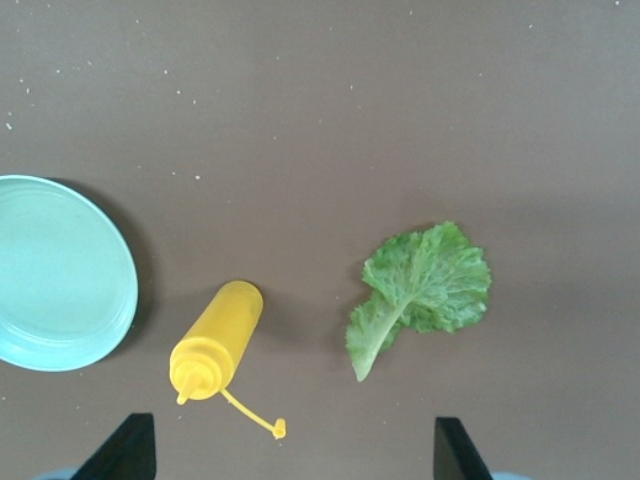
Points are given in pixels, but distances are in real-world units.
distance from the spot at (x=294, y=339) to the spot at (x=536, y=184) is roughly 0.279 meters
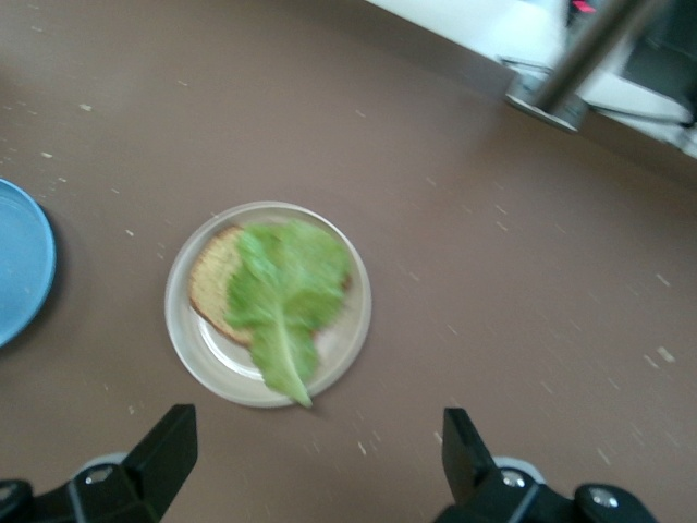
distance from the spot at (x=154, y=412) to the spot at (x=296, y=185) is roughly 0.273 meters
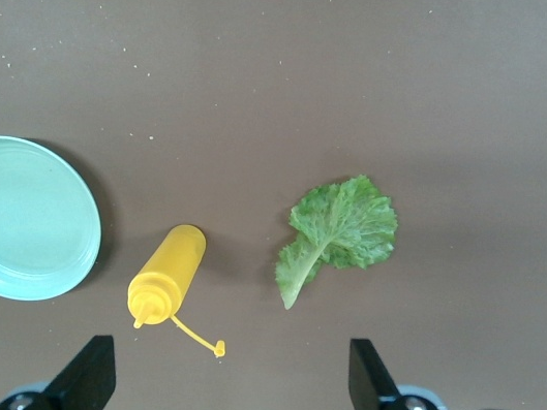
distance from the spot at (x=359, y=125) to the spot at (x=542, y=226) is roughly 0.251 meters
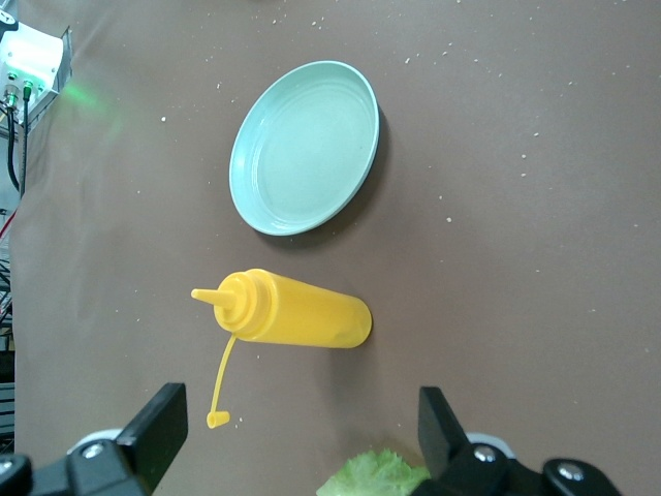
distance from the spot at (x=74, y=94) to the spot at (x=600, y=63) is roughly 0.976 meters
